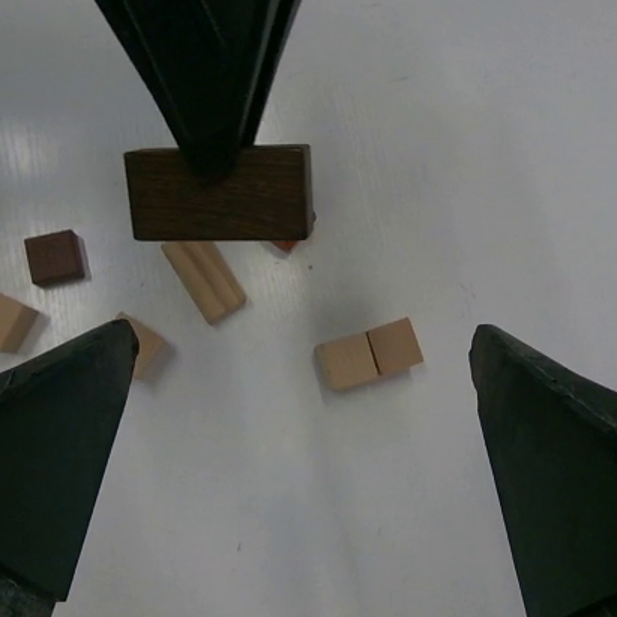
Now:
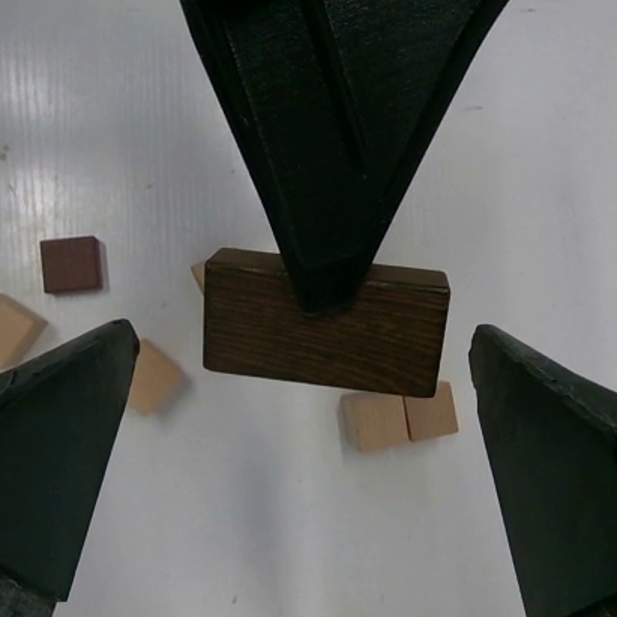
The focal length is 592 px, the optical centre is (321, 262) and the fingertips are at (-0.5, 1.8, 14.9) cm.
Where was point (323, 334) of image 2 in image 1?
[215, 197]
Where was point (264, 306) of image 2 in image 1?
[170, 181]
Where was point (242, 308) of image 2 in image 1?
[155, 185]
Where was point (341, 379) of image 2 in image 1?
[235, 232]
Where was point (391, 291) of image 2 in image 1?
[258, 156]
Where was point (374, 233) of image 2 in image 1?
[236, 107]
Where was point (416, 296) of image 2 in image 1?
[276, 156]
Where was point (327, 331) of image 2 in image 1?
[217, 194]
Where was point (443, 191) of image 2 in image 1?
[385, 156]
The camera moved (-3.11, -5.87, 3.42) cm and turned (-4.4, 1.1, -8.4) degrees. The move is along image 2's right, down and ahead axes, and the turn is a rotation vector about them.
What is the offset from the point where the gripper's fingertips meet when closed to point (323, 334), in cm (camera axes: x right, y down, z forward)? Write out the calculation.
Match in image 1: (215, 197)
Lens distortion: small
Corrected for the turn = (215, 197) rotated by (4.4, -1.1, 8.4) degrees = (216, 134)
Parallax in y = 134 - 334 = -200 px
Pixels from centre = 134 - 262 = -128 px
Depth = (focal length * move down - pixels from centre * move ahead) / parallax = (592 * (-5.87) - (-128) * 3.42) / (-200) = (-3475.04 - (-437.76)) / (-200) = -3037.28 / (-200) = 15.2 cm
Right of the camera = (x - centre x) * depth / focal length = (323 - 321) * 15.2 / 592 = 0.1 cm
Down from the camera = (y - centre y) * depth / focal length = (334 - 262) * 15.2 / 592 = 1.8 cm
From the fingertips = (right, down, depth) - fingertips = (0.1, 1.8, 15.2) - (-0.5, 1.8, 14.9) = (0.6, 0.0, 0.3) cm
Between the fingers? yes
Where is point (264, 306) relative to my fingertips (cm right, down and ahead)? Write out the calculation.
Match in image 1: (170, 181)
Lens distortion: small
Corrected for the turn = (170, 181) rotated by (4.4, -1.1, 8.4) degrees = (173, 111)
Parallax in y = 111 - 306 = -195 px
Pixels from centre = 111 - 262 = -151 px
Depth = (focal length * move down - pixels from centre * move ahead) / parallax = (592 * (-5.87) - (-151) * 3.42) / (-195) = (-3475.04 - (-516.42)) / (-195) = -2958.62 / (-195) = 15.2 cm
Right of the camera = (x - centre x) * depth / focal length = (264 - 321) * 15.2 / 592 = -1.5 cm
Down from the camera = (y - centre y) * depth / focal length = (306 - 262) * 15.2 / 592 = 1.1 cm
From the fingertips = (right, down, depth) - fingertips = (-1.5, 1.1, 15.2) - (-0.5, 1.8, 14.9) = (-1.0, -0.7, 0.3) cm
Between the fingers? maybe
